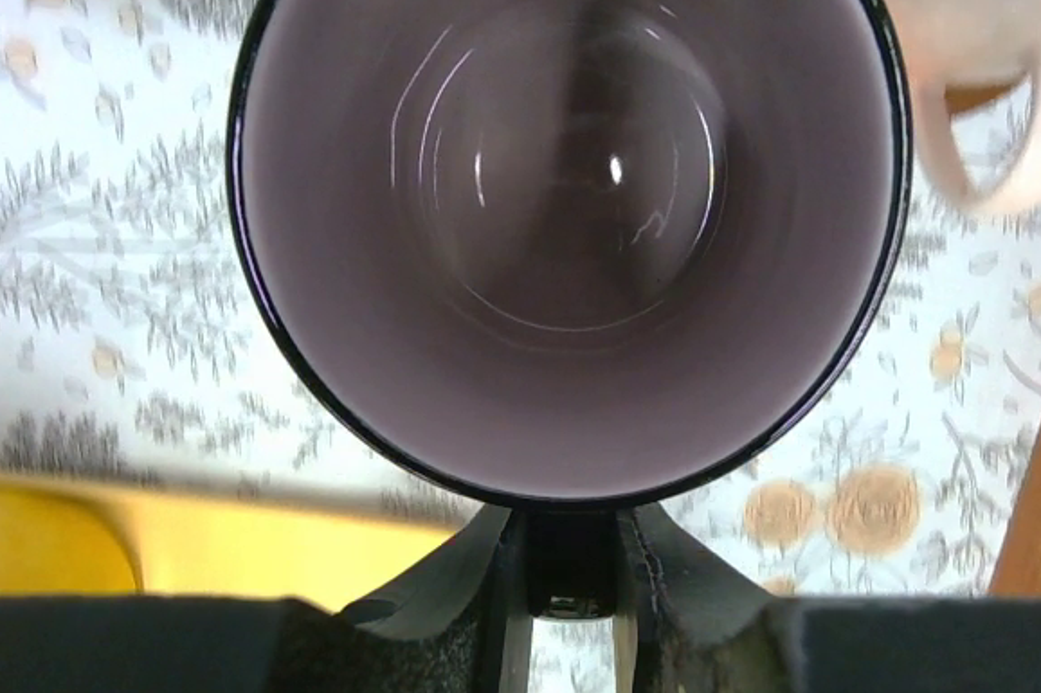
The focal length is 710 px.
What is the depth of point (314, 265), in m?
0.102
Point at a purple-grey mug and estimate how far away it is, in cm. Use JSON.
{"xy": [568, 207], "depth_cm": 13.9}
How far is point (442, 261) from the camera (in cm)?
13.3
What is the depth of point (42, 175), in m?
0.225
